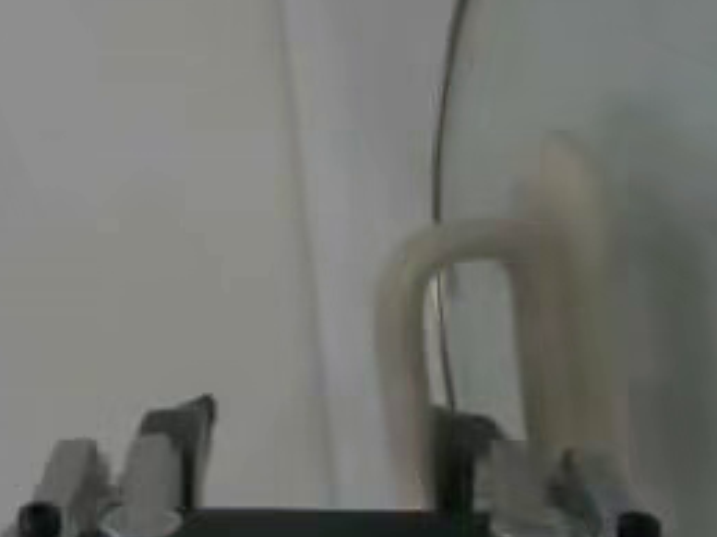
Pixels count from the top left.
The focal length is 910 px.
Let me know the depth of pixel (618,23). Give it in cm. Use a full sentence.
Pixel (618,23) appears at a camera distance of 21.9 cm.
Let me know the depth of pixel (538,95). Give it in cm. Use a full sentence.
Pixel (538,95) appears at a camera distance of 26.0 cm.
Let me know the depth of pixel (488,375). Give it in cm. Use a full sentence.
Pixel (488,375) appears at a camera distance of 33.1 cm.
Let me know the depth of pixel (687,170). Give it in cm. Use a full sentence.
Pixel (687,170) appears at a camera distance of 20.5 cm.
